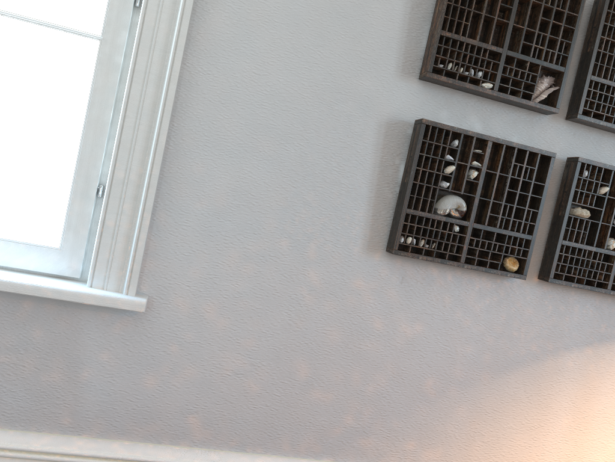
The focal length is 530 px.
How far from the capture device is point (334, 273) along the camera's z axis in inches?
64.1

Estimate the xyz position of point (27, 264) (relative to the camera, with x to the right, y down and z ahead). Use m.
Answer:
(-0.78, 0.10, 1.47)

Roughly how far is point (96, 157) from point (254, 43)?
556 mm

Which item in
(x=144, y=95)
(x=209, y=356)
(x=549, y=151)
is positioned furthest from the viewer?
(x=549, y=151)

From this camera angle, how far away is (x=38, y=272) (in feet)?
4.92

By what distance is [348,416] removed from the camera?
1665 mm

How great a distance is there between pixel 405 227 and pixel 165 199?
2.34ft

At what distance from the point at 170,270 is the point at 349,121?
687mm

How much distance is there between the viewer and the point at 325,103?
1.59m

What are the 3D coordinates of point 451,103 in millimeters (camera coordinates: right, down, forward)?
(454, -392, 1681)

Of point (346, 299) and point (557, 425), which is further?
point (557, 425)

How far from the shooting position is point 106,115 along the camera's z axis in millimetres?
1498

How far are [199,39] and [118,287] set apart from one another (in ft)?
2.40

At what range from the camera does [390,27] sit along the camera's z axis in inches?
63.9

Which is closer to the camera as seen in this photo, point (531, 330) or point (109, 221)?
point (109, 221)

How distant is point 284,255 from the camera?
1592 mm

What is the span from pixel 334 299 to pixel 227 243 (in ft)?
1.21

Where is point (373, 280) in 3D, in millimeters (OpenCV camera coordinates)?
(205, 165, 1658)

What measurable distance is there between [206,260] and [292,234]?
26 cm

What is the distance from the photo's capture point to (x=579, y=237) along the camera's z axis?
5.71 feet

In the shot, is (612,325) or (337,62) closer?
(337,62)

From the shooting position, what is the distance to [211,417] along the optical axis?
1.57 m

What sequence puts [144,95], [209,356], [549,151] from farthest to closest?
[549,151]
[209,356]
[144,95]
